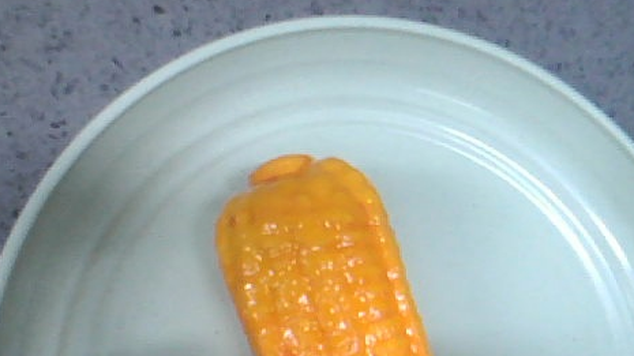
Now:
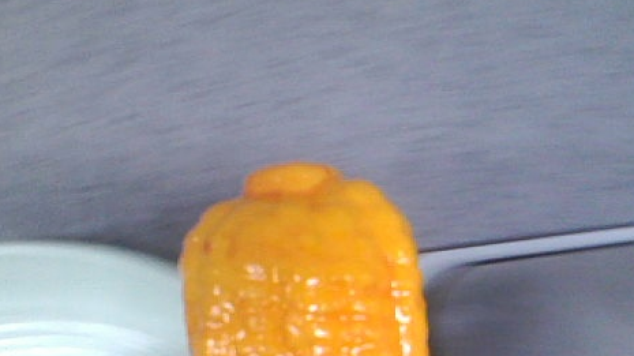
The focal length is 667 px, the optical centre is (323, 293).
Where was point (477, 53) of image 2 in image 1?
out of view
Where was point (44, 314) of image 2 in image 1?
[415, 104]
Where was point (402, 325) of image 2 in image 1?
moved
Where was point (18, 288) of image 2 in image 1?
[403, 71]
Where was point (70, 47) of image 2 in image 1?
out of view
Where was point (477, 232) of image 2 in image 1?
out of view
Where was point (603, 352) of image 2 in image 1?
out of view
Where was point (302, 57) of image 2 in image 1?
out of view
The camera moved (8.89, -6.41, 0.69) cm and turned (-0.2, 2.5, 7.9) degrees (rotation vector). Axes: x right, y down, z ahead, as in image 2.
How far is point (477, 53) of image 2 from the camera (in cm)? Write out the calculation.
Match in image 1: out of view, so can't triangulate
Estimated depth ≈ 26.8 cm
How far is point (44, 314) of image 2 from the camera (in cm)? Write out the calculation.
Match in image 1: (415, 104)
Lens distortion: small
Corrected for the turn = (415, 104) rotated by (0.2, -2.5, -7.9) degrees = (359, 93)
Shift in x = 359 − 44 = 315 px
Pixels from centre = 359 − 323 = 36 px
Depth = (focal length × move right − pixels from centre × move ahead) / shift = (667 × 8.89 − 36 × 0.69) / 315 = (5929.63 − 24.84) / 315 = 5904.79 / 315 = 18.7 cm
